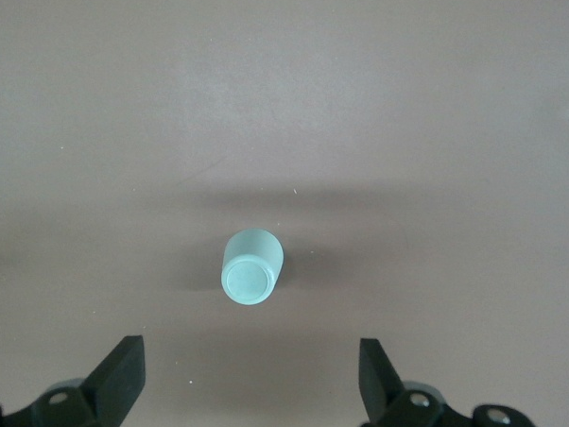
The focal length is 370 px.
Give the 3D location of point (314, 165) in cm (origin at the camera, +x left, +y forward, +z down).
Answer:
(-3.6, 44.4, -5.8)

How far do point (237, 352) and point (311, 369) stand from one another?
0.103 meters

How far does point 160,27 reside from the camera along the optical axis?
16.22 inches

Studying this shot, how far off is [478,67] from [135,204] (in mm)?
441

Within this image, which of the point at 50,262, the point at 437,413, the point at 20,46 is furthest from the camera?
the point at 50,262

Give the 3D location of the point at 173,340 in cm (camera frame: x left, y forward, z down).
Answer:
(14.9, 48.8, 17.1)

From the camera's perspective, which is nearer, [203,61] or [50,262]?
[203,61]

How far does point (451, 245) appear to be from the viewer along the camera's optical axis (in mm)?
465

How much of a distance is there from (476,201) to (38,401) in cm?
47.2

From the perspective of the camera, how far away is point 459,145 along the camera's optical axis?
0.441 m

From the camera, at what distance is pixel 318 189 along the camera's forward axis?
45.0 cm

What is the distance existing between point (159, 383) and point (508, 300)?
0.484 meters

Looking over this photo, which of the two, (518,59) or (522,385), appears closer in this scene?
(518,59)

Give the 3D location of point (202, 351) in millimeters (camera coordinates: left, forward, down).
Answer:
(111, 492, 187)

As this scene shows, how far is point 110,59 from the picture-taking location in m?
0.418

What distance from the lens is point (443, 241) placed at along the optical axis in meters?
0.464

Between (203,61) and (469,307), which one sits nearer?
(203,61)

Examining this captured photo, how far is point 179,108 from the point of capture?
430 millimetres

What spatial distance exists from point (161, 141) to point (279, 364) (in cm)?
33.0

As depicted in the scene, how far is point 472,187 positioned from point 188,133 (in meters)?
0.352

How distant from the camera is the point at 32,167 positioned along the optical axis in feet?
1.449

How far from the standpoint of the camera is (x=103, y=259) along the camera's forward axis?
0.465 m

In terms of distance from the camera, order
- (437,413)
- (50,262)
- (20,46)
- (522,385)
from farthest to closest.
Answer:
1. (522,385)
2. (50,262)
3. (20,46)
4. (437,413)
